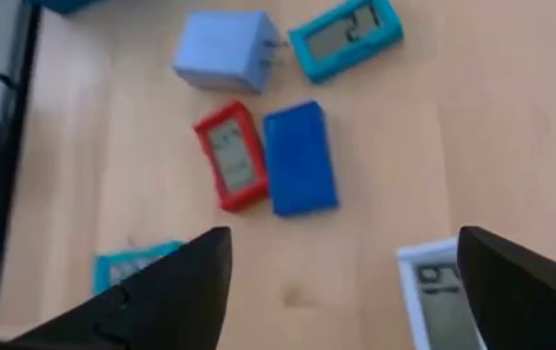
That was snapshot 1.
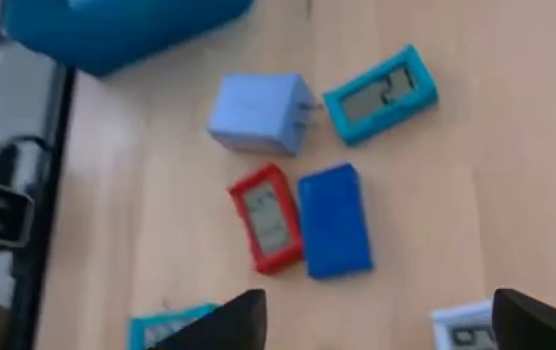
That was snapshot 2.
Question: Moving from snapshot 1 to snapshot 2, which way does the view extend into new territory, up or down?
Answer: Up

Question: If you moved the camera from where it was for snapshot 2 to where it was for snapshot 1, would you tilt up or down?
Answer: Down

